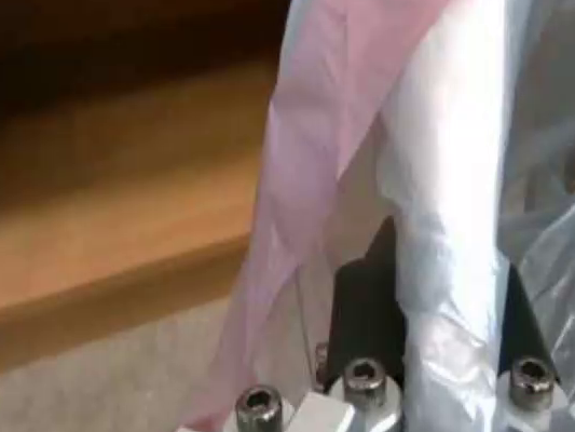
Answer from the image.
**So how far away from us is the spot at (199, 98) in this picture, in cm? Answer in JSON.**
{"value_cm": 56.5}

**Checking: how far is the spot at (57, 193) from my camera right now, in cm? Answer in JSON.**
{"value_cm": 49.1}

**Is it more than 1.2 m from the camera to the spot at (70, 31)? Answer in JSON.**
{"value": false}

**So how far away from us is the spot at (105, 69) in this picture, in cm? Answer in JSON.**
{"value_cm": 60.2}

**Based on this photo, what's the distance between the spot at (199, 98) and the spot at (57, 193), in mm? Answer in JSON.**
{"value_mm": 151}

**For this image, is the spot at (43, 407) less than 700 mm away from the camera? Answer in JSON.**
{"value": true}

